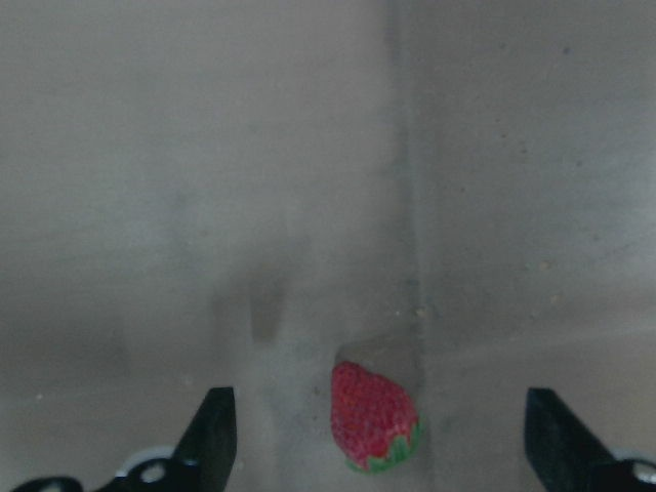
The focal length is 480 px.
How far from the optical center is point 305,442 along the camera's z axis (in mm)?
163

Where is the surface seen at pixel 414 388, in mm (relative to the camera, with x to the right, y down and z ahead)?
(27, 49, 164)

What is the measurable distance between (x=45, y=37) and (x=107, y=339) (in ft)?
0.285

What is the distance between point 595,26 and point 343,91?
0.257 ft

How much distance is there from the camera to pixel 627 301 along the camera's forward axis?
16.6 centimetres

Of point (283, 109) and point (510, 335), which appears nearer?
point (283, 109)

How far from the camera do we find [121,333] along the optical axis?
0.147 m

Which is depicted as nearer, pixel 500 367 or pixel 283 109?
pixel 283 109

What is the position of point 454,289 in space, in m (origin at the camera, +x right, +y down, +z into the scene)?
(0.039, 0.014, 0.157)

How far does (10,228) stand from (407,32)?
0.126 metres

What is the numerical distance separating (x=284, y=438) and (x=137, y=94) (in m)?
0.117

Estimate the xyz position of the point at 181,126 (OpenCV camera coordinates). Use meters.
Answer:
(-0.044, -0.034, 0.135)

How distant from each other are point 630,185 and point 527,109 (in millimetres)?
45

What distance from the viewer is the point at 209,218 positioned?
142 mm

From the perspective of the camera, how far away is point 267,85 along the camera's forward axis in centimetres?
13.5

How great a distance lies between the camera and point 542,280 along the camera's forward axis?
16.0 cm

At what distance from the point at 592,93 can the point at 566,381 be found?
99 mm

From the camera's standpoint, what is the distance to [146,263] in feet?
0.470

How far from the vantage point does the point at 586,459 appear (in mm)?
100

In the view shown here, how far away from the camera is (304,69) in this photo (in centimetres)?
13.6
